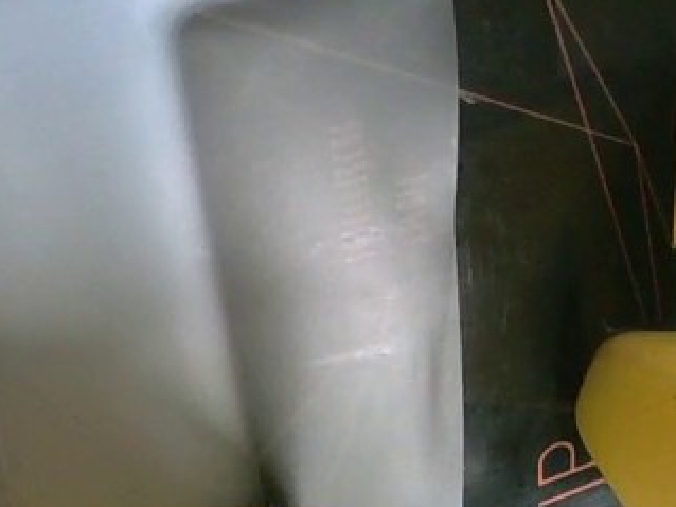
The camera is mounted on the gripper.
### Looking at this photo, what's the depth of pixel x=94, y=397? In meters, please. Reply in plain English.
Pixel x=94, y=397 has a depth from the camera of 0.077 meters.

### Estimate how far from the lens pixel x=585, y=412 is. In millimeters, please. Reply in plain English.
Pixel x=585, y=412 sits 100 millimeters from the camera.

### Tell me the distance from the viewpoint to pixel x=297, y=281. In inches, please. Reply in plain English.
From where the picture was taken, pixel x=297, y=281 is about 3.3 inches away.

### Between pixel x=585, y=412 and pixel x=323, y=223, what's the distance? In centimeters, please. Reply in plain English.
Measured in 3D, the distance from pixel x=585, y=412 to pixel x=323, y=223 is 4.1 centimeters.

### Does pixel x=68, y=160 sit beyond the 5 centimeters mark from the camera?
Yes.

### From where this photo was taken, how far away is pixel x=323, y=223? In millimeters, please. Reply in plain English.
The camera sees pixel x=323, y=223 at a depth of 84 millimeters.

